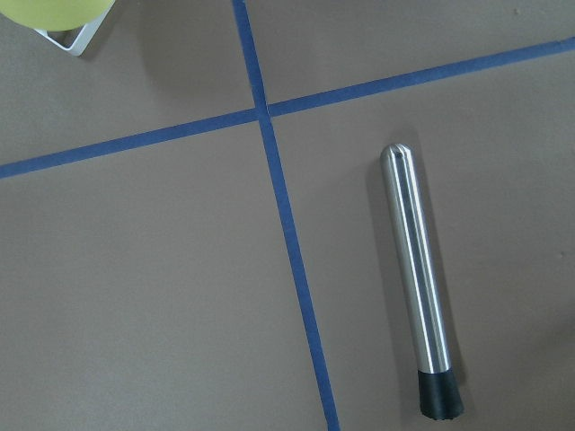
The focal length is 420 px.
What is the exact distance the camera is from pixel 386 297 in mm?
331

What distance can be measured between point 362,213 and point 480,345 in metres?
0.142

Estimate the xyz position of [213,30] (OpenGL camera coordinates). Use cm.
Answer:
(-5.7, 14.3, -31.7)

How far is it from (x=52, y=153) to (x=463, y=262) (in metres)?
0.332

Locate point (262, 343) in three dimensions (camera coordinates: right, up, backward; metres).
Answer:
(-0.020, -0.100, -0.334)

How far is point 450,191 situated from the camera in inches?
12.82

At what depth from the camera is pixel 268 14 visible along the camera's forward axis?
1.038 feet

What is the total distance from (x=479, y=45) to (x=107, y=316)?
14.10 inches

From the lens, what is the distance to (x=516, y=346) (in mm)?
334

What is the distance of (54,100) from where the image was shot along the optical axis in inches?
12.63

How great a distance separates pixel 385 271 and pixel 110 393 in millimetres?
242

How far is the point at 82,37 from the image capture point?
1.010 ft

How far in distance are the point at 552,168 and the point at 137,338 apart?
35.3cm

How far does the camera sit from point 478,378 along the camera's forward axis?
336 millimetres

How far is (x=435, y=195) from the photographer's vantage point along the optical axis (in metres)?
0.326

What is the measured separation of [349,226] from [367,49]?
13.6 centimetres

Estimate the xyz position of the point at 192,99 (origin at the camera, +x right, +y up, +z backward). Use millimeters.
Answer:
(-73, 91, -321)

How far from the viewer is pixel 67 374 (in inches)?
13.21
